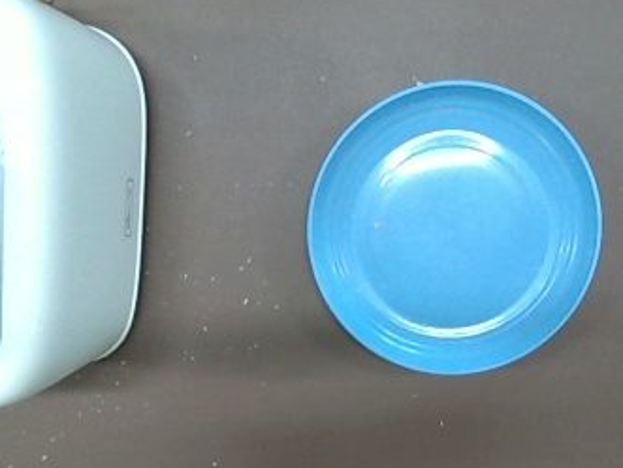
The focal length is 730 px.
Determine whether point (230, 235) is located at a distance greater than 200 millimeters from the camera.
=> yes
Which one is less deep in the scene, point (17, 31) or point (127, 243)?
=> Looks like point (17, 31).
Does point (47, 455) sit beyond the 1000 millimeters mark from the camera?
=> no
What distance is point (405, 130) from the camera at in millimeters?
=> Depth: 504 millimeters.
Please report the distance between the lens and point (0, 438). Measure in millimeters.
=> Point (0, 438) sits about 552 millimeters away.
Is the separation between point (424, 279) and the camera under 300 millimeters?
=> no
